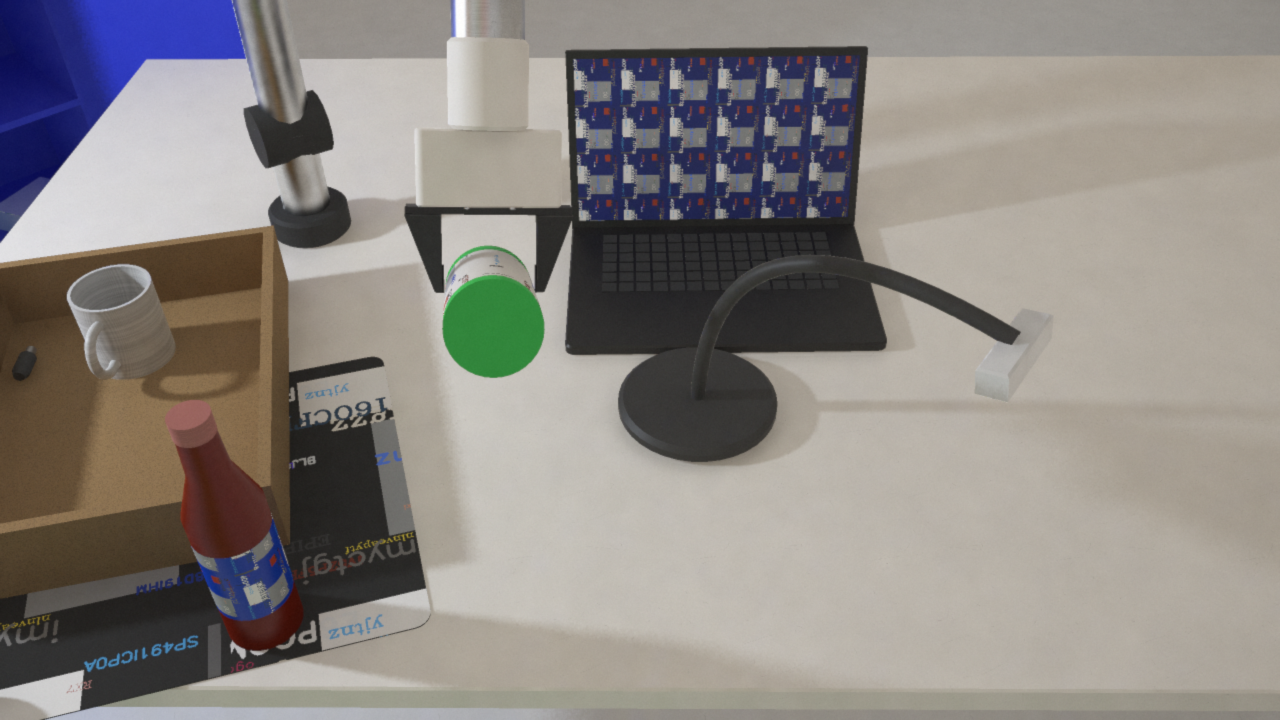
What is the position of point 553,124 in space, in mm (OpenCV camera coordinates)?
(-121, -329, 1527)

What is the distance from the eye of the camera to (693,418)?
1.05m

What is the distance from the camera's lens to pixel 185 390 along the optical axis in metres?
1.10

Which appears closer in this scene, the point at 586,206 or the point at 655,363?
the point at 655,363

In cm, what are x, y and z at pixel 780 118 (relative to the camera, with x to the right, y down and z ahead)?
(16.1, -27.7, 125.4)

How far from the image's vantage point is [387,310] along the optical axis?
47.60 inches

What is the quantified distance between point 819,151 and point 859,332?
0.802ft

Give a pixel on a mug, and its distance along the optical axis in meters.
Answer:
(124, 328), 1.081 meters

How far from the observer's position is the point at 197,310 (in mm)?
1204

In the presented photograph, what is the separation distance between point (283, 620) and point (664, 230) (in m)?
0.65

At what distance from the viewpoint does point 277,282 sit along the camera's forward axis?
3.793 ft

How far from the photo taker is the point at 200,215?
1.36m

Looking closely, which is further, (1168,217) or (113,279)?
(1168,217)

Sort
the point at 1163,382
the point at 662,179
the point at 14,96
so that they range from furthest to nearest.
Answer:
the point at 14,96 > the point at 662,179 > the point at 1163,382

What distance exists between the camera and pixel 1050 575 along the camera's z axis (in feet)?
3.03

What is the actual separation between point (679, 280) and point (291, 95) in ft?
1.54

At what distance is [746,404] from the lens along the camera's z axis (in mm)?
1062

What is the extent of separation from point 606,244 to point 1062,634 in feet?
2.15
